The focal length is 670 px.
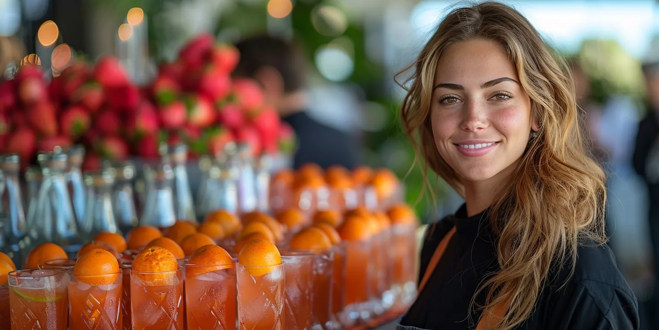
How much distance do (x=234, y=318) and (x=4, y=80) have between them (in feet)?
4.40

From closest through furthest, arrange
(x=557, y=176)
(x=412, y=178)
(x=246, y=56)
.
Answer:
(x=557, y=176)
(x=246, y=56)
(x=412, y=178)

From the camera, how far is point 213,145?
2.45 meters

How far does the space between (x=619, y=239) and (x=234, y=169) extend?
5.28 m

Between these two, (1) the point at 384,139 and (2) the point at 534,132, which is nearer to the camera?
(2) the point at 534,132

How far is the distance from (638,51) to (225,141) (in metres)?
6.69

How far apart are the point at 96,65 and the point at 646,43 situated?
6.73 meters

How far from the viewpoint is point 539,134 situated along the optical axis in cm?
140

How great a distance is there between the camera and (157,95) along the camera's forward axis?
238cm

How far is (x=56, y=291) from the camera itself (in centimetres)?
111

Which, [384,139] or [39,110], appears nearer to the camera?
[39,110]

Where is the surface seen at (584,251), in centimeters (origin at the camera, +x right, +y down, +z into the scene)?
(46, 16, 122)

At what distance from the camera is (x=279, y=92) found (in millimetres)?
3921

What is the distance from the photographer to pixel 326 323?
1.44 m

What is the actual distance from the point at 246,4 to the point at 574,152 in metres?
4.57

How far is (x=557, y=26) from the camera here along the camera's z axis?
7.97m

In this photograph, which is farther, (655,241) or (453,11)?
(655,241)

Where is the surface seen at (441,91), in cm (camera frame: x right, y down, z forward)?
(24, -15, 142)

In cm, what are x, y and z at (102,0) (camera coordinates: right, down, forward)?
(-140, -101, 412)

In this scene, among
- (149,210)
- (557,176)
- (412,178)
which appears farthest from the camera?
(412,178)

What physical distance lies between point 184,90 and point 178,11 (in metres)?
2.74

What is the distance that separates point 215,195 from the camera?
2135mm

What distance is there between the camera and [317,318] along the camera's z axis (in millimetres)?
1406
